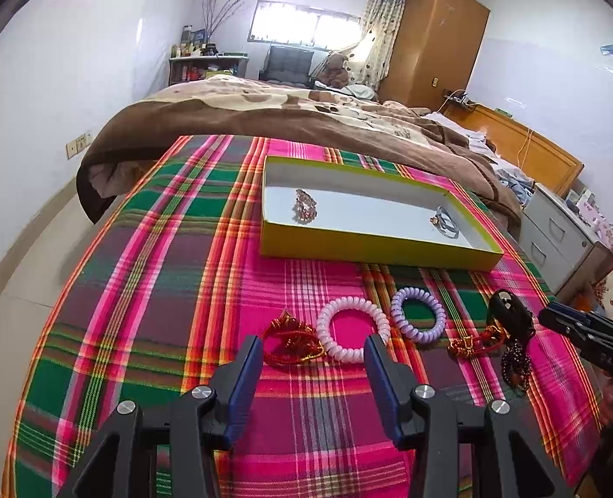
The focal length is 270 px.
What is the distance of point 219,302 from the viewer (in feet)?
0.568

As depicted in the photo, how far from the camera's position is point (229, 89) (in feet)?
3.167

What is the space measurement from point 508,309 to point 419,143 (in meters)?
1.092

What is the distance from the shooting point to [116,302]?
150mm

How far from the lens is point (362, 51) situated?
224.3 cm

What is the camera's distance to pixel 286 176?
0.323 metres

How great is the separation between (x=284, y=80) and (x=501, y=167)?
2.097 metres

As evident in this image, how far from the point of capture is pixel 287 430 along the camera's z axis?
11.7 cm

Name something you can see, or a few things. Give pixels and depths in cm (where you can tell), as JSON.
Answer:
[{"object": "pink spiral band", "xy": [353, 329]}, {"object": "black bangle", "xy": [510, 315]}, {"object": "purple spiral band", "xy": [418, 314]}, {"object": "grey cord necklace", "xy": [445, 223]}, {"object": "brown blanket", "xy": [275, 113], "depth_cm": 78.9}, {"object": "beaded bracelet", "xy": [304, 204]}]

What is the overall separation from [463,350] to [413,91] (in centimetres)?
242.4

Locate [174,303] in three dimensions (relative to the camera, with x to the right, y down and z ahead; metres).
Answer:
(-0.091, 0.036, 0.164)

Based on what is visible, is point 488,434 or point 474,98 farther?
point 474,98

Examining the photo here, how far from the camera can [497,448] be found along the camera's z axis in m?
0.041

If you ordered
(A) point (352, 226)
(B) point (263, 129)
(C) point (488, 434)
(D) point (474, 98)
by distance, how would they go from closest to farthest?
(C) point (488, 434), (A) point (352, 226), (B) point (263, 129), (D) point (474, 98)

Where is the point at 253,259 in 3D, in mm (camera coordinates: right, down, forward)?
(-42, 9, 211)

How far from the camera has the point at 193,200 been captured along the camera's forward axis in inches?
10.35

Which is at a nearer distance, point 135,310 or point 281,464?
point 281,464

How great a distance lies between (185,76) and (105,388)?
113.17 inches
